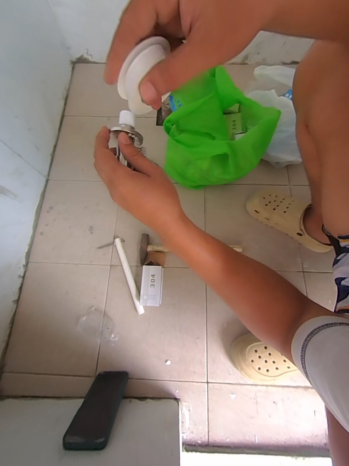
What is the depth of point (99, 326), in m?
0.50
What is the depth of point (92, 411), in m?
0.40
